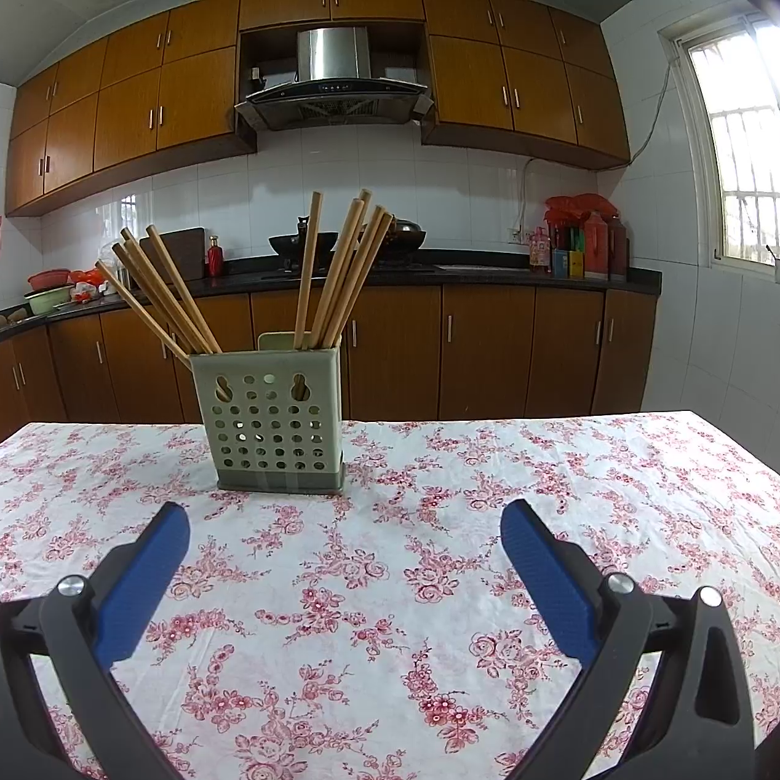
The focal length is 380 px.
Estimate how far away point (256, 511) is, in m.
0.33
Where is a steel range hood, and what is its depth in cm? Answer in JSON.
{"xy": [335, 90], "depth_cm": 118.5}
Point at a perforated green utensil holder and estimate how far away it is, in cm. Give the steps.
Position in the image: (270, 440)
Edge pixels: (264, 333), (270, 491)
Size in pixels = √((270 − 264)² + (491 − 333)²) = 158 px
Physical size ≈ 15.2 cm
Depth = focal length × physical size / size in pixels = 380 × 15.2 / 158 = 36.6 cm
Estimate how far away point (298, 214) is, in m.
1.79
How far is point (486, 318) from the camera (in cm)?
141.9
